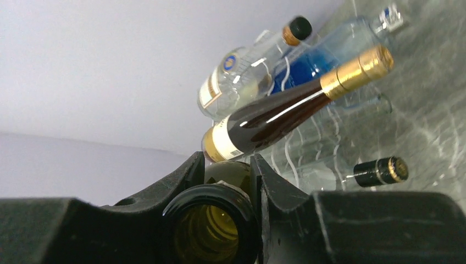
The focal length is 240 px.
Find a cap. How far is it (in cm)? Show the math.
Location: (382, 171)
Endpoints: (378, 160), (383, 184)
Apparent span = √((383 − 378)² + (184 − 160)²) = 25 px
True span ≈ 2.7 cm
Depth = focal length × true span ÷ apparent span = 240 × 2.7 ÷ 25 = 25.9 cm
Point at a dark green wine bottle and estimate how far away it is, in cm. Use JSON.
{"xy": [212, 233], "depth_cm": 9.8}
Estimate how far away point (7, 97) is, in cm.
56.1
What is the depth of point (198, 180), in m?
0.128
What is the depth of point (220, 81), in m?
0.379
